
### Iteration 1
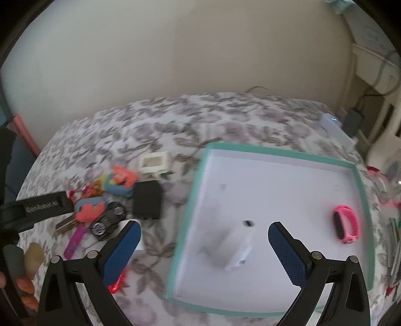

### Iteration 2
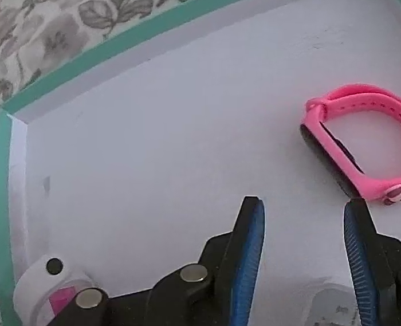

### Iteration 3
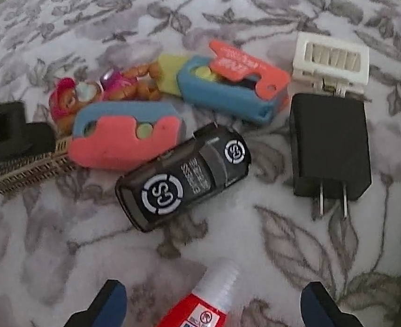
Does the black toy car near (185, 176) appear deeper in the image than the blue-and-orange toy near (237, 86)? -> No.
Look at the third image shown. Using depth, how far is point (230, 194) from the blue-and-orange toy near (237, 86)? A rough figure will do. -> A straight line from point (230, 194) to the blue-and-orange toy near (237, 86) would be 7cm long.
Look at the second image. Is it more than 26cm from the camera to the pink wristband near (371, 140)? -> No.
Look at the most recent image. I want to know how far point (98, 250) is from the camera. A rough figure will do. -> The z-distance from the camera to point (98, 250) is 15cm.
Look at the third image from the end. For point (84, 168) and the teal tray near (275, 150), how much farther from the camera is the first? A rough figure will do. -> Point (84, 168) sits deeper in the scene than the teal tray near (275, 150), by 7cm.
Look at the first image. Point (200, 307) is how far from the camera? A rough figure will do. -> The depth at point (200, 307) is 12cm.
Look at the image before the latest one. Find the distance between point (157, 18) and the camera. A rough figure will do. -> The depth of point (157, 18) is 21cm.
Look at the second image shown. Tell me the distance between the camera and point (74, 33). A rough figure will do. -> The z-distance from the camera to point (74, 33) is 29cm.
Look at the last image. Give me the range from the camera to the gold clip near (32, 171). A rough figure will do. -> The gold clip near (32, 171) sits 18cm from the camera.
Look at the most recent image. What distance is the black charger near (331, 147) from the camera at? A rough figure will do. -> From the lens, the black charger near (331, 147) is about 13cm away.
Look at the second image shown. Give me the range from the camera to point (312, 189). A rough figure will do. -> The picture puts point (312, 189) at a depth of 16cm.
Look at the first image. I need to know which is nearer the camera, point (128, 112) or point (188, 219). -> Between point (128, 112) and point (188, 219), the one closer to the camera is point (188, 219).
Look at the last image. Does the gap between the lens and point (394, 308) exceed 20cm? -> No.
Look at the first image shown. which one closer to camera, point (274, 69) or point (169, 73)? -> When point (274, 69) and point (169, 73) are compared by distance to the camera, the closer is point (274, 69).
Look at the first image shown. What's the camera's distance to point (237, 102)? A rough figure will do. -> Point (237, 102) lies at roughly 38cm from the camera.
